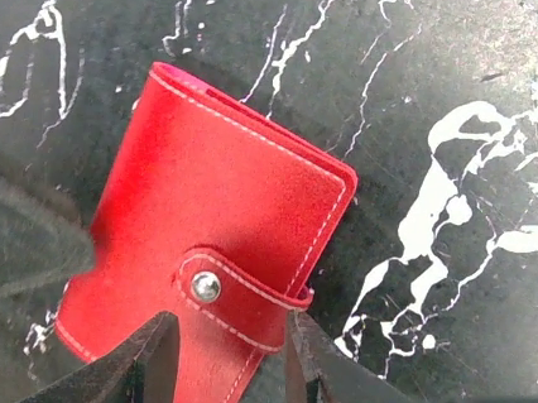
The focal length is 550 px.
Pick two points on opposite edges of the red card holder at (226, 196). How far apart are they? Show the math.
Actual span ≈ 7.7 cm
Edges: (96, 213), (309, 299)
Apparent span = √((309 - 96)² + (299 - 213)²) = 230 px
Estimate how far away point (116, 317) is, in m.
0.19
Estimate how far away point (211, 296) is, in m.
0.17
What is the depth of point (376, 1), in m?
0.16
